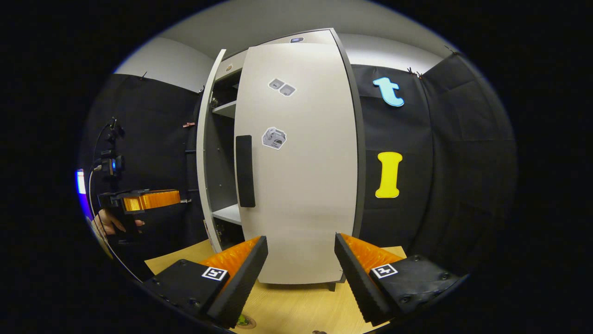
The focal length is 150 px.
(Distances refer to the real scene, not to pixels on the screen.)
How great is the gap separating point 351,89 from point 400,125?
2.275ft

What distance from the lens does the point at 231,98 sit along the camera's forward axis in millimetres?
550

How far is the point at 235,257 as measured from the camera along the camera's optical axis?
3.70 inches

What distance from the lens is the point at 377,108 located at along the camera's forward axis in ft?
2.515

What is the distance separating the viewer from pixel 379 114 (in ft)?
2.517

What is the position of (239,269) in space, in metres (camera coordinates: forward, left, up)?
(0.077, 0.041, -0.080)

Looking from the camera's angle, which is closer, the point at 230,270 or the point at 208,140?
the point at 230,270

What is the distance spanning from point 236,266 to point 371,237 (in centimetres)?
104.0

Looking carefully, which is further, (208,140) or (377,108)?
(377,108)

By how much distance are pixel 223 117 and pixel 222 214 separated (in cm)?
44.3

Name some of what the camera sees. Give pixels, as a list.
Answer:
- light wooden table (287, 306)
- cabinet (296, 162)

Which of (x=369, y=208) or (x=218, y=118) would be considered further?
(x=369, y=208)

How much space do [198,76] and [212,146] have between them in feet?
4.863

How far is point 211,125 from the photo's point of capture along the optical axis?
18.78 inches

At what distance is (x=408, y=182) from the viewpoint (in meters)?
0.734

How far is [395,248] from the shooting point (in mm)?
645

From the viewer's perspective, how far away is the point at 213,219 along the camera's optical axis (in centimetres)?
47.3

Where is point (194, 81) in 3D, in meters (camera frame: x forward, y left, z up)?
(1.023, 1.123, 1.103)
